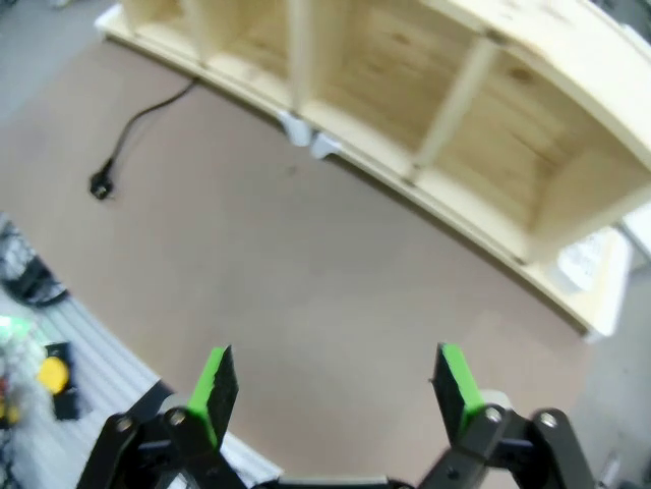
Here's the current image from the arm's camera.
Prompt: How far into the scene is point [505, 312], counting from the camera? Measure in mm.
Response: 513

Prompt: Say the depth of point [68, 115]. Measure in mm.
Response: 548

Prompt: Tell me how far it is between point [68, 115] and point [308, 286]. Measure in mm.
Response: 562

